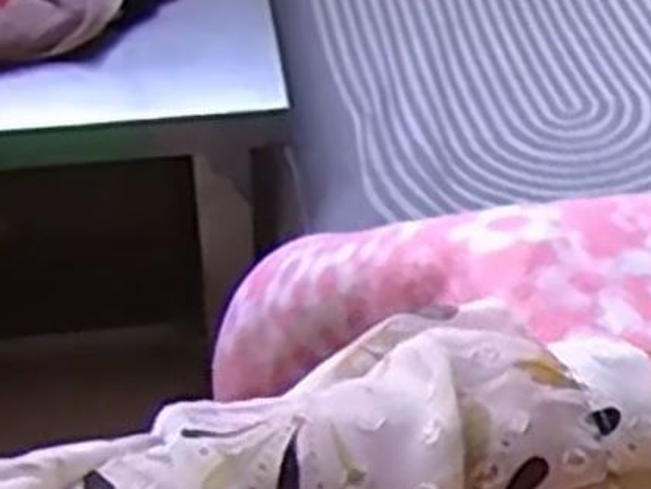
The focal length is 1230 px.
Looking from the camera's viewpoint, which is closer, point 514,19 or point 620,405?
point 620,405

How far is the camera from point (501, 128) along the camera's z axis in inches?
39.48

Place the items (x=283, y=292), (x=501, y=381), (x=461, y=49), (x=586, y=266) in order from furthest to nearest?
(x=461, y=49) → (x=283, y=292) → (x=586, y=266) → (x=501, y=381)

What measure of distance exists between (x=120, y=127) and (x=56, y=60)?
0.110 meters

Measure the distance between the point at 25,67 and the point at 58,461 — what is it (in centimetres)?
80.7

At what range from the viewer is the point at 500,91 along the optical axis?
104.7 cm

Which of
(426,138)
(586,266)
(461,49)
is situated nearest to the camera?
(586,266)

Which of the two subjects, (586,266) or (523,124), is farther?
(523,124)

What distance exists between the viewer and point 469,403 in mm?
311

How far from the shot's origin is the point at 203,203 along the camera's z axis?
1.088 m

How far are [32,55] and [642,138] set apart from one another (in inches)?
20.12

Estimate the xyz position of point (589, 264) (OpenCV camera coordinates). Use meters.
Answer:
(0.101, 0.008, 0.474)

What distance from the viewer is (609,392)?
1.060ft

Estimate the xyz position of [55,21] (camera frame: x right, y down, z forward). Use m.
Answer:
(-0.234, -0.193, 1.060)

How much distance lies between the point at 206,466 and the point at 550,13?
94.5 cm

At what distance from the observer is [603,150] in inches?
37.65

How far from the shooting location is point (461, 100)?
1.049 metres

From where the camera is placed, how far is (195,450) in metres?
0.287

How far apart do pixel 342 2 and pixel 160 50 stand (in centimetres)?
21.0

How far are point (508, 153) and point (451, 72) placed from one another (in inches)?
6.05

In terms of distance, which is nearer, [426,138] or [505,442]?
[505,442]

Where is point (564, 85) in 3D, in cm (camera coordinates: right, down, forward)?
(20.4, -13.6, 105.2)

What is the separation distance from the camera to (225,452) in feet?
0.954
